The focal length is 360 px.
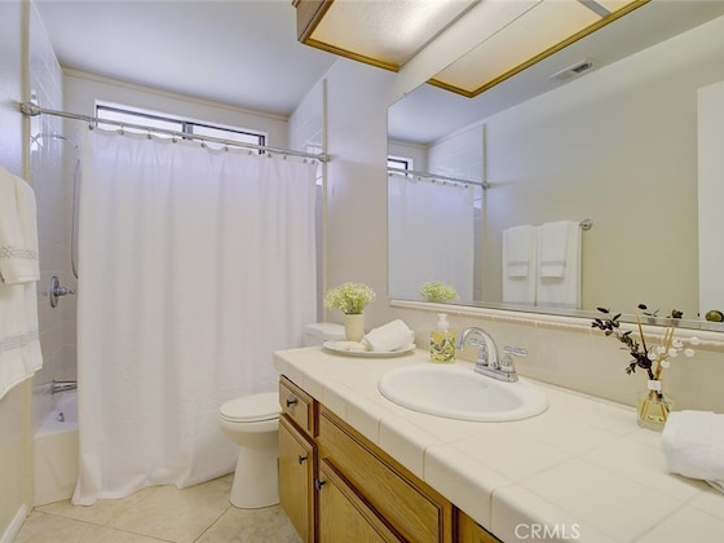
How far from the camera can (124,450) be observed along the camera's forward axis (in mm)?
1906

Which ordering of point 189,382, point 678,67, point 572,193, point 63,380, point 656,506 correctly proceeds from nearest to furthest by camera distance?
point 656,506, point 678,67, point 572,193, point 189,382, point 63,380

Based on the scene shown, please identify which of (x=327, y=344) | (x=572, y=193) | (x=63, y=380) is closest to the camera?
(x=572, y=193)

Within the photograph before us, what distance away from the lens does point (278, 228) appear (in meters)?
2.24

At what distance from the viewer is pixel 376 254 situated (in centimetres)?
191

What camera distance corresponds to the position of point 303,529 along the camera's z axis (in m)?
1.26

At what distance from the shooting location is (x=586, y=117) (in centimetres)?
102

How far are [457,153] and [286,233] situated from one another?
122 centimetres

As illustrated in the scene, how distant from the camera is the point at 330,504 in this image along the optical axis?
1056mm

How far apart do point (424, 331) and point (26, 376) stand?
1560 millimetres

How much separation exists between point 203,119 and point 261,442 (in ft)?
7.95

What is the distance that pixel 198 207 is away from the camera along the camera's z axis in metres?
2.06

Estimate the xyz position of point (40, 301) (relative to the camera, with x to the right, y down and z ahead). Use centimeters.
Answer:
(-167, 16, 186)

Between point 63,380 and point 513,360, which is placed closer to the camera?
point 513,360

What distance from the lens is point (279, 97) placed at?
2.75 metres

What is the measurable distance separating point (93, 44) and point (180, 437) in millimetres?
2350

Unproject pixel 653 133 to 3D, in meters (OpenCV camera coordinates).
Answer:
(0.71, -0.34, 0.87)

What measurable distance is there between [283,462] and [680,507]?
129cm

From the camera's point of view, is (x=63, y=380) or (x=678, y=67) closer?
(x=678, y=67)

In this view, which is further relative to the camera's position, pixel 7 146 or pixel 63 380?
pixel 63 380

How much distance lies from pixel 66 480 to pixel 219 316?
42.8 inches

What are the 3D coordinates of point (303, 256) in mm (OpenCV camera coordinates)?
(-378, -95, 2296)

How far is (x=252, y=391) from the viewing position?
7.08 feet
